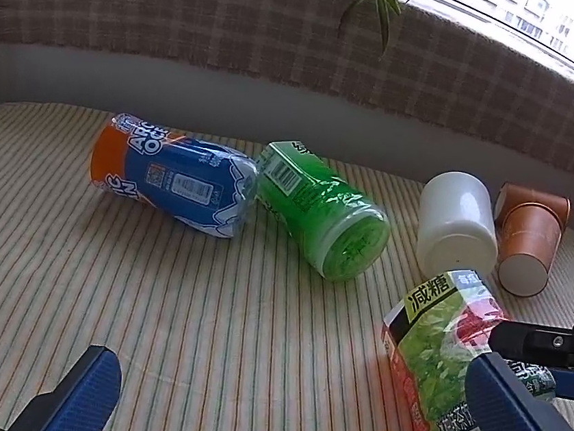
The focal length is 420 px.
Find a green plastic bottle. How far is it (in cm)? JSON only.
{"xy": [338, 229], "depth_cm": 28.4}
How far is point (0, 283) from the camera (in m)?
0.23
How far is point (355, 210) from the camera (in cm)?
28.8
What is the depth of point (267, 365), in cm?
24.9
